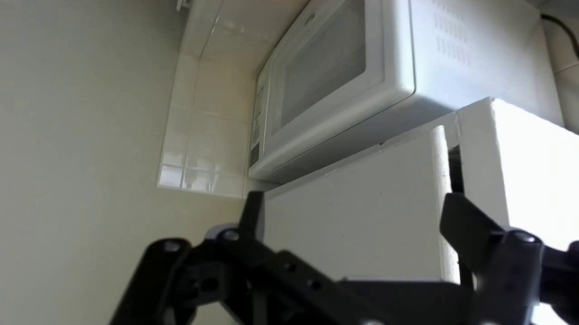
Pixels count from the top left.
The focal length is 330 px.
What is the distance between the camera and the white box-shaped microwave at <384, 76>? [millimeters] Reply in plain English.
Approximately 419 millimetres.
What is the distance between the camera and the point at <209, 152>? [millimeters] Reply in plain English.
Approximately 837 millimetres.
What is the distance between the camera and the point at <44, 123>? [millimeters] Reply in plain English.
Approximately 696 millimetres.
What is the distance between the camera and the point at <363, 286>? [millimeters] Reply in plain English.
Approximately 87 millimetres.
What is the distance between the camera and the point at <469, 241>? [millimeters] Reply in plain English.
Approximately 136 millimetres.
